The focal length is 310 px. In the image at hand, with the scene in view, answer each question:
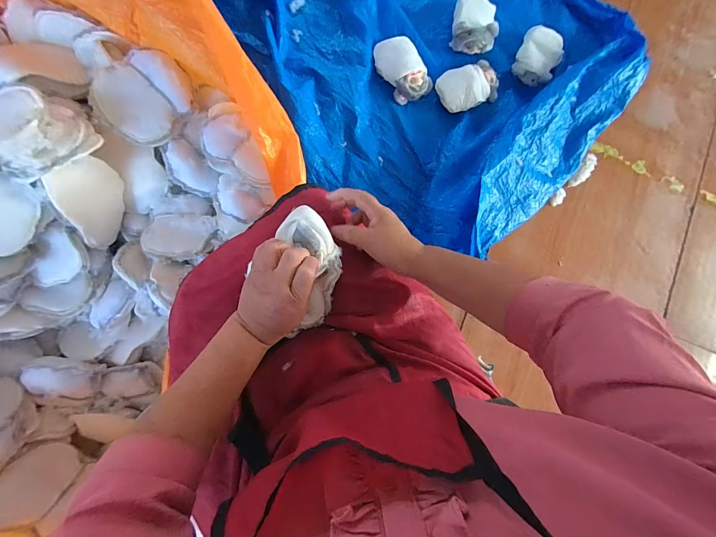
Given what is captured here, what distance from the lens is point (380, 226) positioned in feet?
1.309

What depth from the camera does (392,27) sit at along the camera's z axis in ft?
2.881

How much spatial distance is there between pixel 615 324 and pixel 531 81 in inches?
34.87

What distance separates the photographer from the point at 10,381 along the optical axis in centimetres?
60.0

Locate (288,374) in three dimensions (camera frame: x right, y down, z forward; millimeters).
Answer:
(-94, 144, 426)

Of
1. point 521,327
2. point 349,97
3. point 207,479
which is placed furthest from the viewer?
point 349,97

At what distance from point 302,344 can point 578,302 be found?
334mm

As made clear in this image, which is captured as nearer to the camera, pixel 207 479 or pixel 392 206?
pixel 207 479

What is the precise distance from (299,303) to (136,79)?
578 millimetres

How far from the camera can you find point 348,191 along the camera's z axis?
41.0 cm

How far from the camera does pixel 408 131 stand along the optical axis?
885mm

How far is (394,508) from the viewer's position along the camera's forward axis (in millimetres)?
194

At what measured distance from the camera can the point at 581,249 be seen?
92.5 cm

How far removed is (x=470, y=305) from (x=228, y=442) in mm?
352

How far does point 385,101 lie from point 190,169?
555mm

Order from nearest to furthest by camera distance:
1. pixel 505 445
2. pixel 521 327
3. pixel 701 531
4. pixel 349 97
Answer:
pixel 701 531
pixel 505 445
pixel 521 327
pixel 349 97

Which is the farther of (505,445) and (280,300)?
(280,300)

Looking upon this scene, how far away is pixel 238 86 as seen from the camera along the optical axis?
495mm

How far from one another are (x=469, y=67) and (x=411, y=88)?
0.163 meters

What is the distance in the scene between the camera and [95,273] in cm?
64.4

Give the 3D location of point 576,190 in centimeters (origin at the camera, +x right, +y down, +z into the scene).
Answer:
(64.5, -23.0, 93.0)

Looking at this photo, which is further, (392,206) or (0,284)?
(392,206)

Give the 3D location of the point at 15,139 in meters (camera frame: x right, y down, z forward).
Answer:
(-0.488, -0.183, 0.447)
